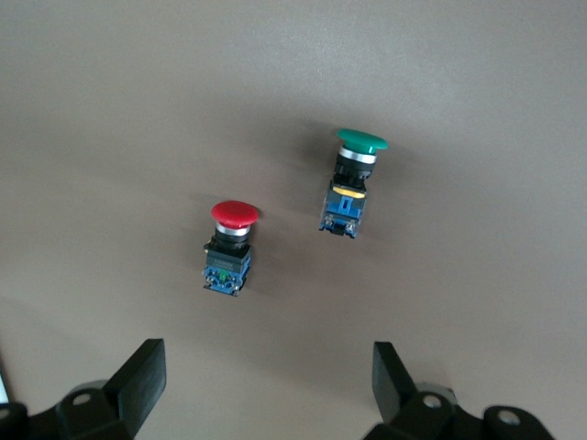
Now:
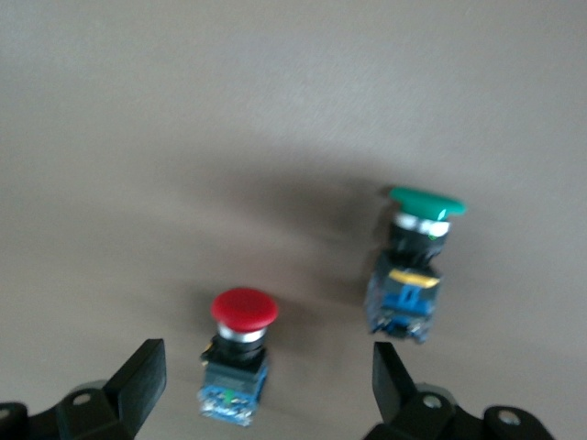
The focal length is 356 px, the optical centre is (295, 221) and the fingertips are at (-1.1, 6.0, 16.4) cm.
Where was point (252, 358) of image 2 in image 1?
[240, 248]
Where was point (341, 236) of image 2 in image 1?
[305, 164]
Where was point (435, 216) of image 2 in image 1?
[367, 150]
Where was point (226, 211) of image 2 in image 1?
[222, 143]
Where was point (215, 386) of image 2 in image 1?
[213, 267]
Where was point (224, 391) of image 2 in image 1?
[219, 271]
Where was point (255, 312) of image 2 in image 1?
[242, 215]
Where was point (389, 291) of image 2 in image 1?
[332, 200]
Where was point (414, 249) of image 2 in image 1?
[350, 172]
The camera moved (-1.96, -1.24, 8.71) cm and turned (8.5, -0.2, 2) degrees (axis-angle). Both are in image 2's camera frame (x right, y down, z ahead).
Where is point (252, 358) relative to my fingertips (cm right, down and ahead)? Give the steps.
Match in image 1: (240, 248)
Lens distortion: small
Corrected for the turn = (240, 248) rotated by (-8.5, 0.2, -2) degrees = (242, 304)
Disparity in y = 304 − 358 = -54 px
Pixels from centre = 304 − 221 = 83 px
Depth = (focal length × move down − pixels from centre × move ahead) / disparity = (356 × (-1.24) − 83 × 8.71) / (-54) = (-441.44 − 722.93) / (-54) = -1164.37 / (-54) = 21.6 cm
Right of the camera = (x − centre x) × depth / focal length = (252 − 295) × 21.6 / 356 = -2.6 cm
Down from the camera = (y − centre y) × depth / focal length = (358 − 221) × 21.6 / 356 = 8.3 cm
From the fingertips = (right, down, depth) − fingertips = (-2.6, 8.3, 21.6) − (-1.1, 6.0, 16.4) = (-1.5, 2.3, 5.2) cm
If I closed now, would that point be between the fingertips? no
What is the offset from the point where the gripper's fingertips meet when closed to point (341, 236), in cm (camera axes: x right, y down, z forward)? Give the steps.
Match in image 1: (305, 164)
Lens distortion: small
Corrected for the turn = (305, 164) rotated by (-8.5, 0.2, -2) degrees = (305, 217)
Disparity in x = 305 − 341 = -36 px
Pixels from centre = 305 − 295 = 10 px
Depth = (focal length × move right − pixels from centre × move ahead) / disparity = (356 × (-1.96) − 10 × 8.71) / (-36) = (-697.76 − 87.1) / (-36) = -784.86 / (-36) = 21.8 cm
Right of the camera = (x − centre x) × depth / focal length = (341 − 295) × 21.8 / 356 = 2.8 cm
Down from the camera = (y − centre y) × depth / focal length = (236 − 221) × 21.8 / 356 = 0.9 cm
From the fingertips = (right, down, depth) − fingertips = (2.8, 0.9, 21.8) − (-1.1, 6.0, 16.4) = (3.9, -5.1, 5.4) cm
If I closed now, would that point be between the fingertips? no
